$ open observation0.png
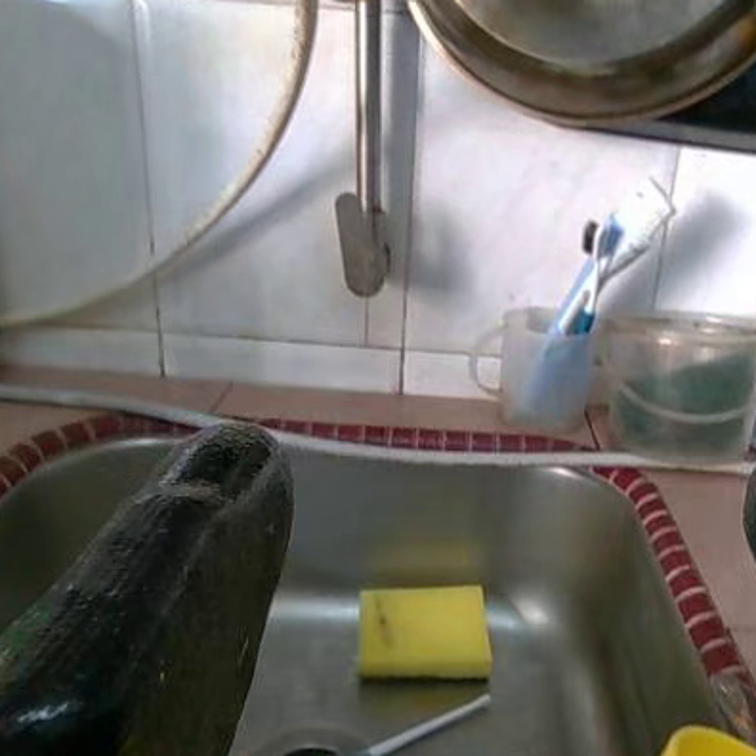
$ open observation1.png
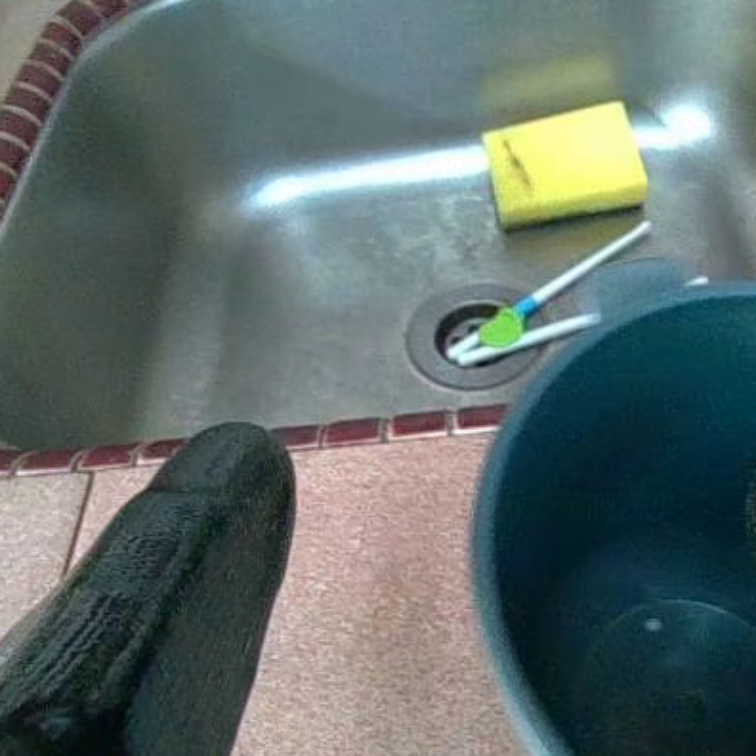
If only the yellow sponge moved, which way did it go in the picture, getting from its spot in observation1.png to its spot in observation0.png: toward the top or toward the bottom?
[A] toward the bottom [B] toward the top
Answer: [A]
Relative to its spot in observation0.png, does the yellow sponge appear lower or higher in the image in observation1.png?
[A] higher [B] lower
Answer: [A]
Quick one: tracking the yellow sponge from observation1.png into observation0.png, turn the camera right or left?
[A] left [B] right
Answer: [A]
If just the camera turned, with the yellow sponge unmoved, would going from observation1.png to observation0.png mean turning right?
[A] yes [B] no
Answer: [A]
